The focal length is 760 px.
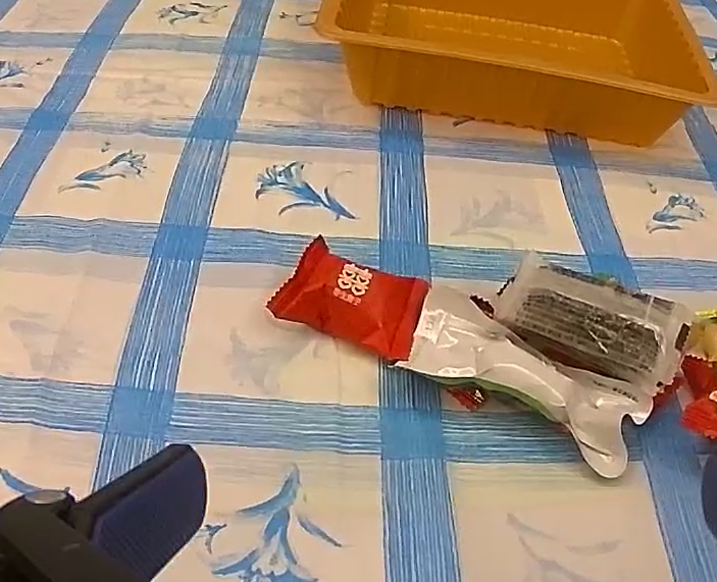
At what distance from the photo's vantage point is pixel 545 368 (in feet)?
1.083

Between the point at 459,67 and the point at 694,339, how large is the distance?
8.97 inches

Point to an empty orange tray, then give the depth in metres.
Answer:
[414, 71], 0.485 metres

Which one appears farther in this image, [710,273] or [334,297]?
[710,273]

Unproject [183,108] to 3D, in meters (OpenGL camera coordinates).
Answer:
(-0.123, 0.124, -0.506)

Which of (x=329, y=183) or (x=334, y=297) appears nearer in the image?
(x=334, y=297)

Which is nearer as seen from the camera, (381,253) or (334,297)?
(334,297)

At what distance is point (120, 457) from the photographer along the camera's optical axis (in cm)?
31.2

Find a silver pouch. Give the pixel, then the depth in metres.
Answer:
(535,383), 0.325 metres

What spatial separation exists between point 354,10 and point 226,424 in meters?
0.343

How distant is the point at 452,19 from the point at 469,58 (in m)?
0.191

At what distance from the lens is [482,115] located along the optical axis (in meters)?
0.514

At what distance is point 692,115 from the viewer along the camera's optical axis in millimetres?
561

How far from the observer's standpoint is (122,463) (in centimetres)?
31.0

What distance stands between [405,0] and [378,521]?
1.564ft

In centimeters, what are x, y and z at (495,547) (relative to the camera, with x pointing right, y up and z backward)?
(5.3, -10.5, -29.3)

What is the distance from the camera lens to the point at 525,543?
0.295 m

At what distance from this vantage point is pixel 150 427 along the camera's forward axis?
32.4cm

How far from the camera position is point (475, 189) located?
0.466 metres
